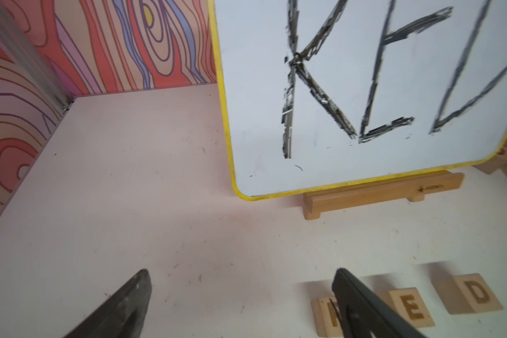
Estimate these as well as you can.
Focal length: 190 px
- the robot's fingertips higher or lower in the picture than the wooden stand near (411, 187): lower
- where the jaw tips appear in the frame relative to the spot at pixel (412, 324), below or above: above
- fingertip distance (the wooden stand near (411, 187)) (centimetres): 24.8
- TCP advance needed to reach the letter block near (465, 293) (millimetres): 59
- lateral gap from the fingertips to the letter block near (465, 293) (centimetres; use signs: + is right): 22.5
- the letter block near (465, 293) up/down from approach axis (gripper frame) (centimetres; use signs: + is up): -10.3
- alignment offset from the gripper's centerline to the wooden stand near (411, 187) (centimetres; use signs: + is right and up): [20.4, -3.4]
